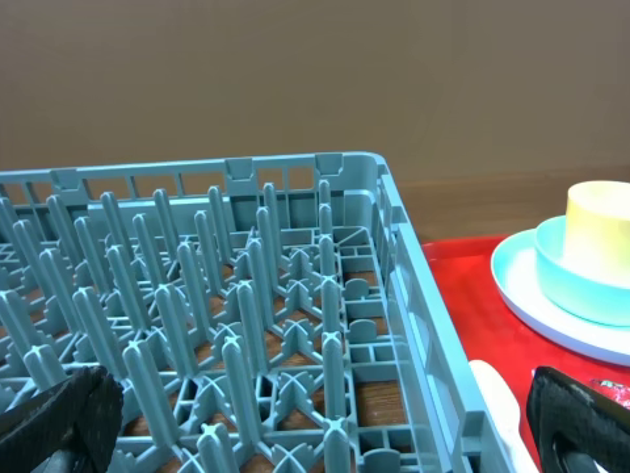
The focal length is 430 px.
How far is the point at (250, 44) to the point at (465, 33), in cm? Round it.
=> 26 cm
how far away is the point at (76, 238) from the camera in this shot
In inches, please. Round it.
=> 17 in
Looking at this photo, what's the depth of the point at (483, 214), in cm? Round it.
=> 51 cm
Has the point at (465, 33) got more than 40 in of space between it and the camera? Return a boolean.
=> false
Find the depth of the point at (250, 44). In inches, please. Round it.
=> 20 in
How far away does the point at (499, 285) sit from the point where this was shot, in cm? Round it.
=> 36 cm
